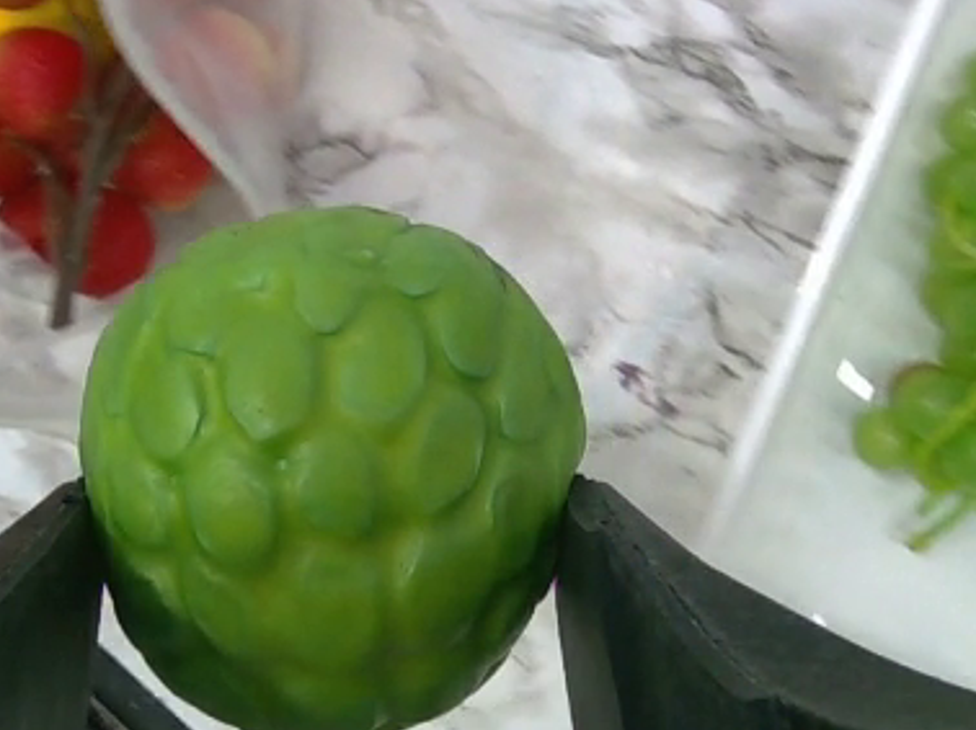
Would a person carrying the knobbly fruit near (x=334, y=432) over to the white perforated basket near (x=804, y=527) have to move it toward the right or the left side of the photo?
Right

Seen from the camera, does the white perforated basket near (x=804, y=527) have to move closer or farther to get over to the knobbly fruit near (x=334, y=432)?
Closer

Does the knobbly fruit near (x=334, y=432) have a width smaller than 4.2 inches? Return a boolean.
True

